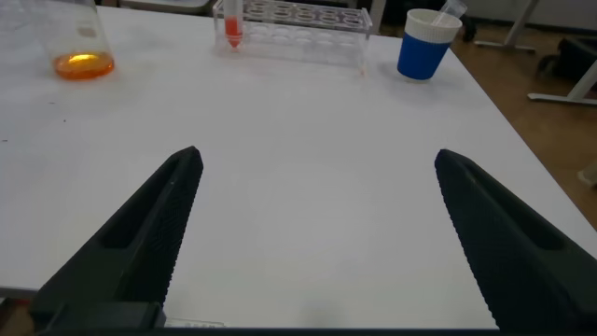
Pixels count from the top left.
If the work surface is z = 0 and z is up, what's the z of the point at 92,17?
It's 7.3 cm up.

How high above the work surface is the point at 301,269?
Its height is 0.0 cm.

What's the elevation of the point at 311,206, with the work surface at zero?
It's 0.0 cm up.

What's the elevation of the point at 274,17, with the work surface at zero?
Its height is 6.1 cm.

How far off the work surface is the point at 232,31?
Its height is 4.0 cm.

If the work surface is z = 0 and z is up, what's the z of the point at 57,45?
Its height is 4.7 cm.

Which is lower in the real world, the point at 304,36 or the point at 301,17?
The point at 304,36 is lower.

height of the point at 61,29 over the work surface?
Its height is 6.7 cm.

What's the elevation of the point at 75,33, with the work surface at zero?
It's 6.0 cm up.

